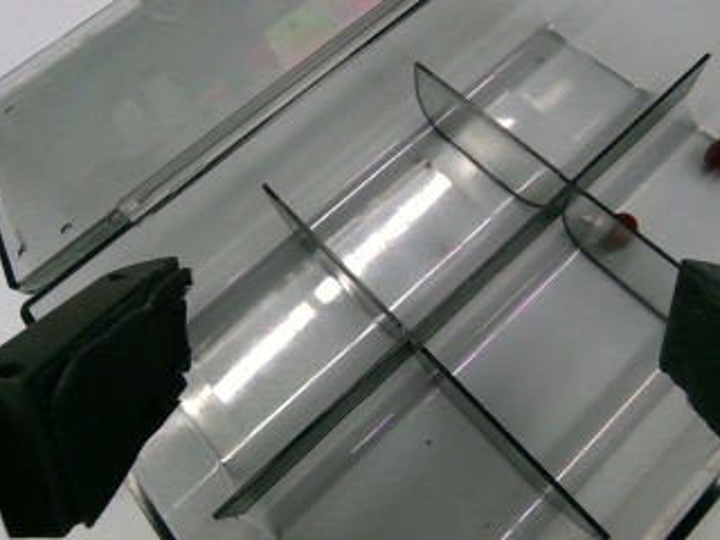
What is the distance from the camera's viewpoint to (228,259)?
16.0 cm

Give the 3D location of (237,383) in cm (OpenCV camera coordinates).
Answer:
(-3.6, 3.3, 14.6)

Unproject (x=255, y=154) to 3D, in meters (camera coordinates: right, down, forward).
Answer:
(-0.036, -0.041, 0.174)

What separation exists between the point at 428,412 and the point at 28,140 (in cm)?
17.8

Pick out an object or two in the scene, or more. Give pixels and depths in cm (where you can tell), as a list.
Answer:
- hinged lid [140, 111]: 18.9 cm
- smoky clear plastic organizer box [444, 293]

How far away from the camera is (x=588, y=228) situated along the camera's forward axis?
0.445 ft

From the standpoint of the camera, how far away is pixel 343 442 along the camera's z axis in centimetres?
13.5

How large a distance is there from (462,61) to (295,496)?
0.501ft

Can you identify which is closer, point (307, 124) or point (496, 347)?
point (496, 347)

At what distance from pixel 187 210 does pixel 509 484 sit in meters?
0.13

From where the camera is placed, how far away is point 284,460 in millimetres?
120

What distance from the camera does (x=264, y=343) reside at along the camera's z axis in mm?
149

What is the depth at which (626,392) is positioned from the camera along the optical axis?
0.13m

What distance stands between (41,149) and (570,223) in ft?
0.62

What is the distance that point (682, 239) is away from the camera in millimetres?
141

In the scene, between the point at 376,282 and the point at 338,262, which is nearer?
the point at 338,262

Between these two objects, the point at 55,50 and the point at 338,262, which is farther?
the point at 55,50

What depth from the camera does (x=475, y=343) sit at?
0.14 meters
